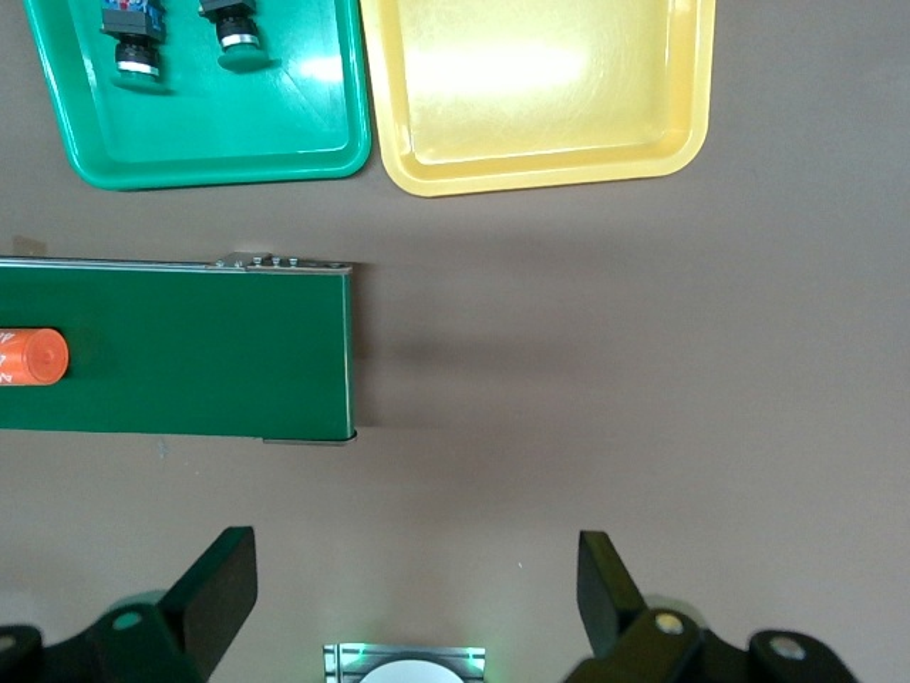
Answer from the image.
1. Which horizontal direction in the frame leads the green tray at 292,120 to the orange cylinder?
left
2. Moving the orange cylinder toward the green tray at 292,120: up or down, as seen in the picture?
up
